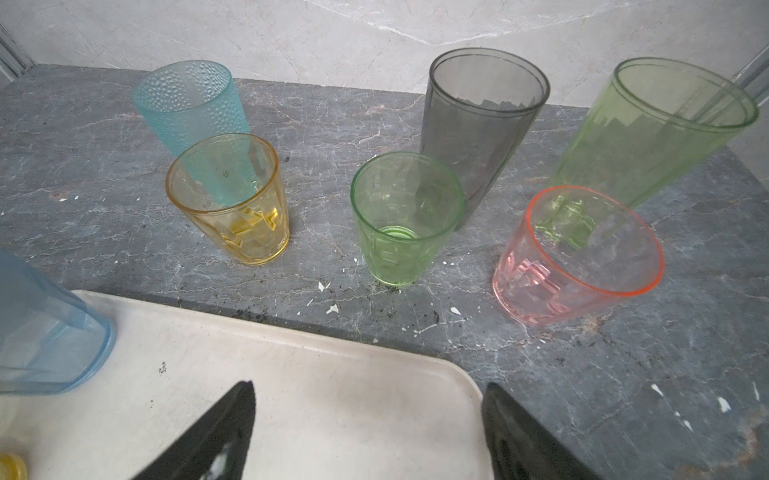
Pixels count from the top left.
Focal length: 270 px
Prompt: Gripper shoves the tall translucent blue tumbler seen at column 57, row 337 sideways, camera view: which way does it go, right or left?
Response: Left

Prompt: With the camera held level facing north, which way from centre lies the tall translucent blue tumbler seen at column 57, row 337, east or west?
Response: West

